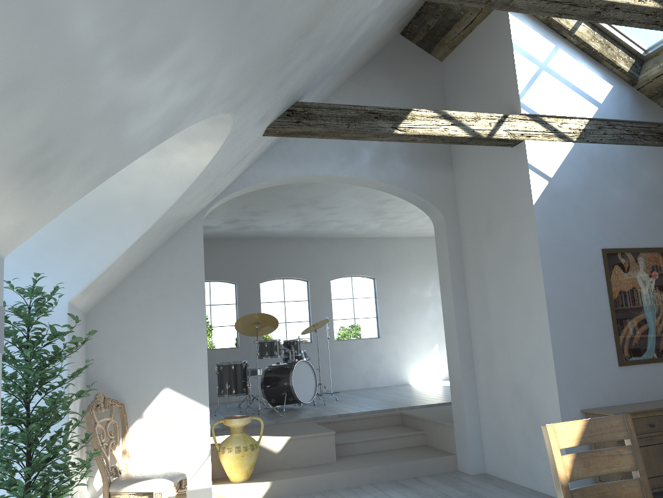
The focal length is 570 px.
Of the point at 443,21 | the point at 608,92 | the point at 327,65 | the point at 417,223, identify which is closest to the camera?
the point at 327,65

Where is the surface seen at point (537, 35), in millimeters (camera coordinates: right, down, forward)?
(1946, -2013, 5417)

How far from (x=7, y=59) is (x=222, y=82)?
1397mm

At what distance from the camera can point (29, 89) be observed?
1.33 m

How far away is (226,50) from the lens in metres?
2.20

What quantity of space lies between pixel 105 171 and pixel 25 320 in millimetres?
1354

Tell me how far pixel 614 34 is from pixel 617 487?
14.9 ft

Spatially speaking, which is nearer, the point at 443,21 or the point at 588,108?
the point at 588,108

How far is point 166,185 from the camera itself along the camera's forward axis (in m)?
3.90

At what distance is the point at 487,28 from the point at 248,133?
119 inches

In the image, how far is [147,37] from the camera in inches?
62.5

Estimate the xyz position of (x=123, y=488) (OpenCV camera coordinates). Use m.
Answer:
(-1.56, 1.80, 4.32)

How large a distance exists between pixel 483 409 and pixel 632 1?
4067mm

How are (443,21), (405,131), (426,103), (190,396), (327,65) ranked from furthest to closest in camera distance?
(426,103)
(443,21)
(190,396)
(405,131)
(327,65)

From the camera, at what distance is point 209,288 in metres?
10.5

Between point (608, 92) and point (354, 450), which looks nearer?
point (608, 92)

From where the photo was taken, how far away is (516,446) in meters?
5.37

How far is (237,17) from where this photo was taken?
2009 mm

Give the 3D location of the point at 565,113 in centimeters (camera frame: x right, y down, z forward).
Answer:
(218, -126, 535)

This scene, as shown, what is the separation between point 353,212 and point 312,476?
15.1 feet

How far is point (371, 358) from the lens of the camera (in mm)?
11131

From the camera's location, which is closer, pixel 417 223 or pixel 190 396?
pixel 190 396

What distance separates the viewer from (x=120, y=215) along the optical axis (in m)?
3.93
